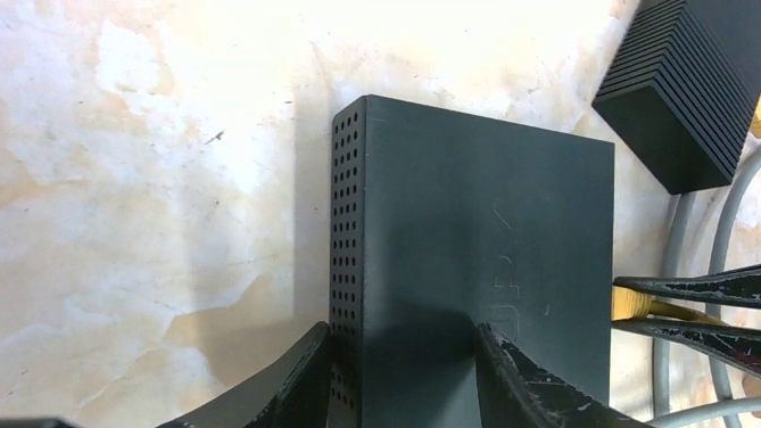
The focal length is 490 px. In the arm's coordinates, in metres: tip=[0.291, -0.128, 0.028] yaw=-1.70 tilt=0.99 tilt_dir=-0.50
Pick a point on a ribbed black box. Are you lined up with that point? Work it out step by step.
Ribbed black box: at (681, 85)
Going straight down, the gripper lands at: (407, 337)
Offset right in the image ≈ 0.115 m
Offset up in the image ≈ 0.095 m
Image right, in the arm's axes = (cos(yaw), sin(yaw)) = (cos(-1.70), sin(-1.70)) = (-0.129, -0.992)
Image up, in the arm's axes = (-sin(yaw), cos(yaw)) = (0.992, -0.129)
Move = offset right * image right + offset up * image up = 0.115 * (-0.129, -0.992) + 0.095 * (0.992, -0.129) = (0.079, -0.126) m
Goal = tip + move = (0.291, -0.128) + (0.079, -0.126) = (0.370, -0.254) m
Distance to move = sqrt(0.079^2 + (-0.126)^2) = 0.149 m
Lined up (within 0.02 m)? 0.149 >= 0.02, so no
